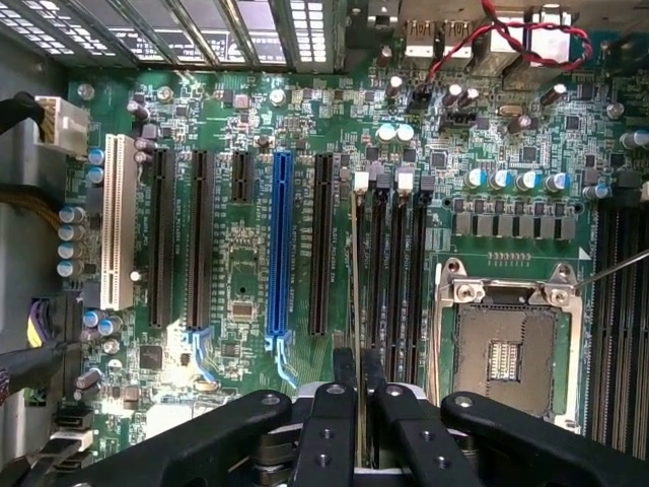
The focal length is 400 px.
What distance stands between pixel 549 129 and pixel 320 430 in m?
0.188

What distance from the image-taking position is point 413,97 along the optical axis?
18.8cm

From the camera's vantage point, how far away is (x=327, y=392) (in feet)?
0.364

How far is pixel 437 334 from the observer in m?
0.200

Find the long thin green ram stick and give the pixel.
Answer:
(356,264)

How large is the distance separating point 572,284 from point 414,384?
9.2 centimetres

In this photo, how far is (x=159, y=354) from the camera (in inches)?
8.05

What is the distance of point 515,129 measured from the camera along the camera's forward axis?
19.4 centimetres

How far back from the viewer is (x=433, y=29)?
0.181m

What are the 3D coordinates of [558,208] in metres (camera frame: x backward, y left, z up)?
(-0.199, -0.118, 0.020)

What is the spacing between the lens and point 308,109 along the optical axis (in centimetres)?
20.1

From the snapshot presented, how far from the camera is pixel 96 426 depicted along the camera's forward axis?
20.7 centimetres

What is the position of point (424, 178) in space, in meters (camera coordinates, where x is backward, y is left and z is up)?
(-0.183, -0.046, 0.032)

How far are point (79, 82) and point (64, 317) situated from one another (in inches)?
4.67

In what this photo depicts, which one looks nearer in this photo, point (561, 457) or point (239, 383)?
point (561, 457)

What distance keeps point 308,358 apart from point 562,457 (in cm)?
13.7

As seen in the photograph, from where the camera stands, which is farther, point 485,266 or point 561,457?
point 485,266
